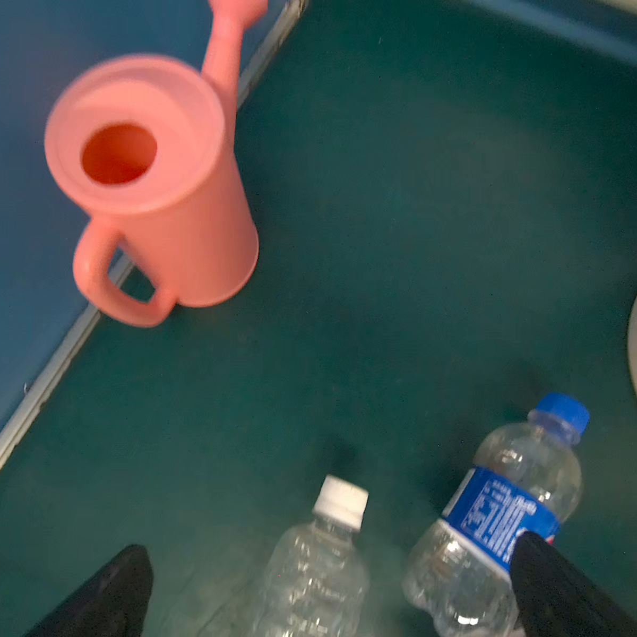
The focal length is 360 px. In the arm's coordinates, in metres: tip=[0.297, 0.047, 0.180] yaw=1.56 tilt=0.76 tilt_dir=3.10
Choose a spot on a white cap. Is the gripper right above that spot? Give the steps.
White cap: at (340, 502)
Where the gripper would land: (313, 501)
Gap right in the picture ≈ 0.017 m
Gap up in the picture ≈ 0.002 m
Picture right, in the arm's axes = (cos(yaw), sin(yaw)) = (cos(1.56), sin(1.56)) = (0.011, 1.000)
Picture up, in the arm's axes = (-sin(yaw), cos(yaw)) = (-1.000, 0.011)
Move = gap right × picture right + gap up × picture up = 0.017 × (0.011, 1.000) + 0.002 × (-1.000, 0.011) = (-0.002, 0.017) m
Goal = tip + move = (0.297, 0.047) + (-0.002, 0.017) = (0.295, 0.064) m
Distance to move = √((-0.002)² + 0.017²) = 0.017 m
Lined up (within 0.02 m)? 0.017 < 0.02, so yes
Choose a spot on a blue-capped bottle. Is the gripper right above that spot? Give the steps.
Blue-capped bottle: at (521, 489)
Where the gripper would land: (313, 501)
Gap right in the picture ≈ 0.122 m
Gap up in the picture ≈ 0.009 m
Picture right, in the arm's axes = (cos(yaw), sin(yaw)) = (cos(1.56), sin(1.56)) = (0.011, 1.000)
Picture up, in the arm's axes = (-sin(yaw), cos(yaw)) = (-1.000, 0.011)
Move = gap right × picture right + gap up × picture up = 0.122 × (0.011, 1.000) + 0.009 × (-1.000, 0.011) = (-0.008, 0.122) m
Goal = tip + move = (0.297, 0.047) + (-0.008, 0.122) = (0.289, 0.169) m
Distance to move = √((-0.008)² + 0.122²) = 0.122 m
Lined up (within 0.02 m)? 0.122 ≥ 0.02, so no
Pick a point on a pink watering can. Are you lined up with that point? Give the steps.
Pink watering can: at (142, 120)
Where the gripper would land: (313, 501)
Gap right in the picture ≈ -0.093 m
Gap up in the picture ≈ 0.189 m
Picture right, in the arm's axes = (cos(yaw), sin(yaw)) = (cos(1.56), sin(1.56)) = (0.011, 1.000)
Picture up, in the arm's axes = (-sin(yaw), cos(yaw)) = (-1.000, 0.011)
Move = gap right × picture right + gap up × picture up = -0.093 × (0.011, 1.000) + 0.189 × (-1.000, 0.011) = (-0.190, -0.091) m
Goal = tip + move = (0.297, 0.047) + (-0.190, -0.091) = (0.107, -0.044) m
Distance to move = √((-0.190)² + (-0.091)²) = 0.211 m
Lined up (within 0.02 m)? 0.211 ≥ 0.02, so no
